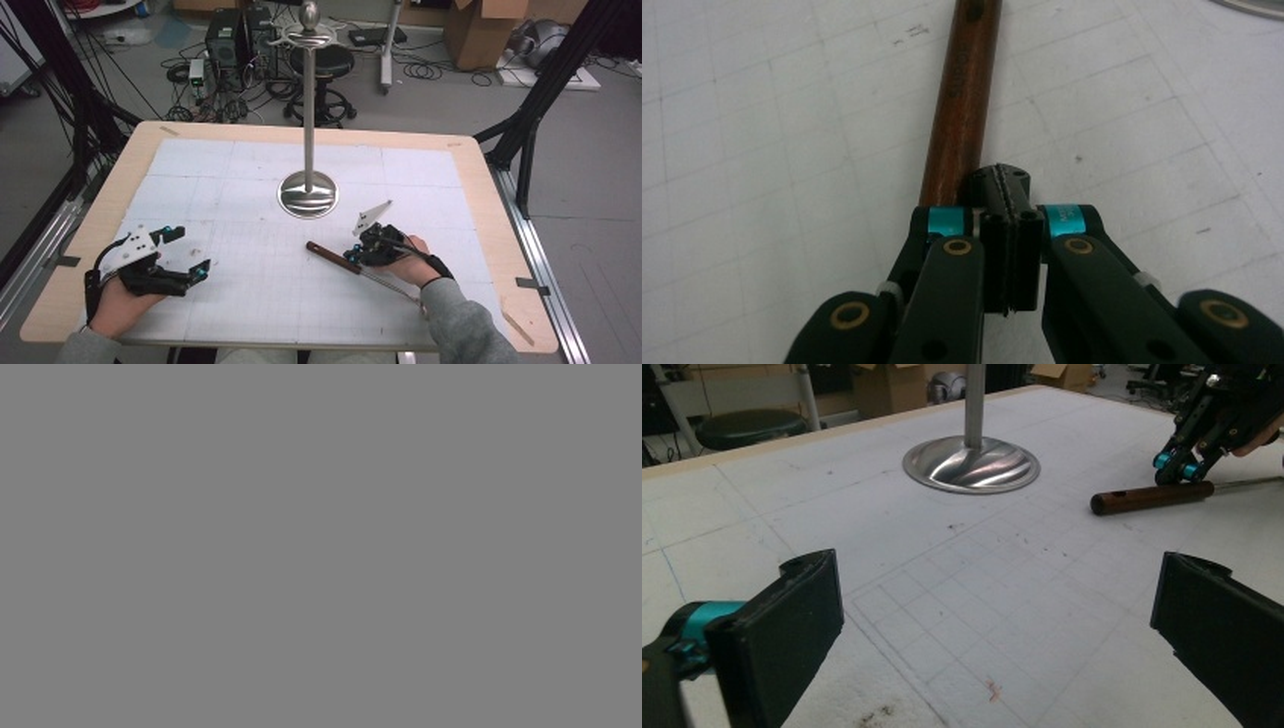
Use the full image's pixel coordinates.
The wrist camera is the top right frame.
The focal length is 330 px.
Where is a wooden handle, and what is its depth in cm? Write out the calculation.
Location: (960, 106)
Edges: (937, 98), (986, 107)
Apparent size = sqrt((986 - 937)^2 + (107 - 98)^2) = 50 px
Actual size ≈ 1.5 cm
Depth = focal length * actual size / apparent size = 330 * 1.5 / 50 = 9.9 cm
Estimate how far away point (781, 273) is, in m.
0.112
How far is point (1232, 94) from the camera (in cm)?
11.5
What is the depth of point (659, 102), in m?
0.138
